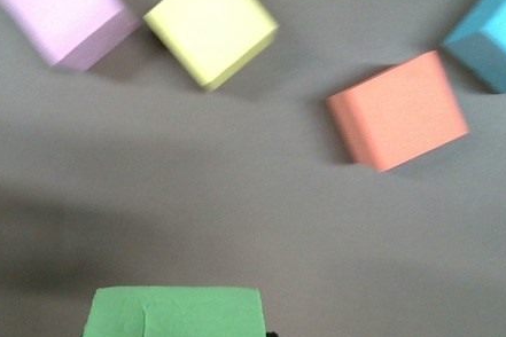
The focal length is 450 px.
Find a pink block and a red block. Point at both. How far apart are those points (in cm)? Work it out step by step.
Pink block: at (60, 0), depth ≈ 29.8 cm
Red block: at (398, 115), depth ≈ 29.3 cm
Gap in the image plane ≈ 23.9 cm
Depth gap = 29.8 - 29.3 = 0.5 cm
Straight-line distance = sqrt(gap in the image plane^2 + depth gap^2) = sqrt(23.9^2 + 0.5^2) = 23.9 cm
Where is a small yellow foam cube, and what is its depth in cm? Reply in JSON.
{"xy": [212, 23], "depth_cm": 29.5}
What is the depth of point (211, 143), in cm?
36.5
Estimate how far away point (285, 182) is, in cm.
36.6
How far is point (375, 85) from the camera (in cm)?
29.2
